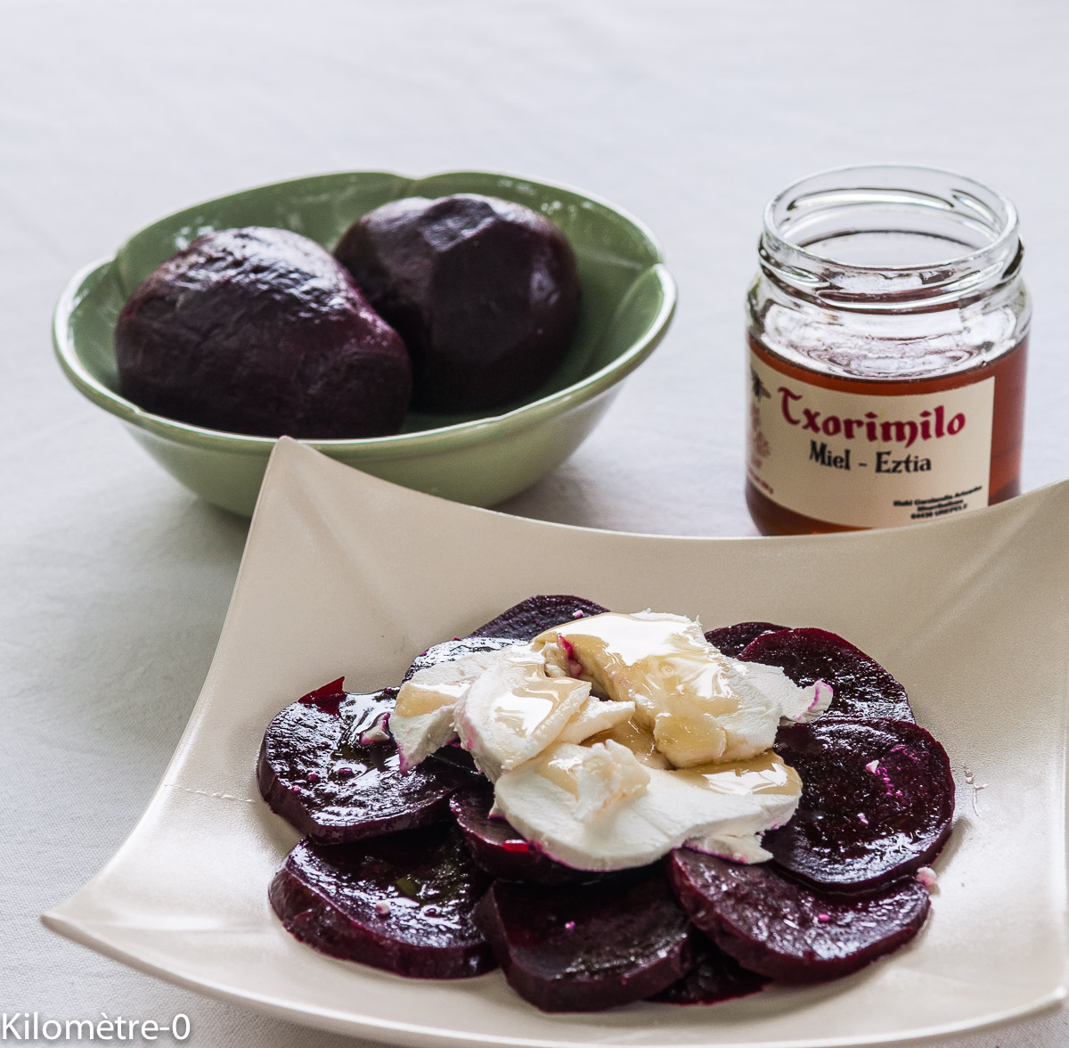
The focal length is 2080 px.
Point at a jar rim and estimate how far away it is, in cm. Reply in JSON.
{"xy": [898, 200], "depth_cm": 55.6}
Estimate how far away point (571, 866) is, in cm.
40.3
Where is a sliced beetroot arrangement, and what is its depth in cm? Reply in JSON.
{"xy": [632, 915], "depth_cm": 40.1}
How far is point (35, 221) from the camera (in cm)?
76.5
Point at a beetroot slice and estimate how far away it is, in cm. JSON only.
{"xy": [792, 919], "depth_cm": 39.9}
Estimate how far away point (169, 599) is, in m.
0.554
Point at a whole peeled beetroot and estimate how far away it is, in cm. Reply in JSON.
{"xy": [261, 342], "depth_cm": 54.2}
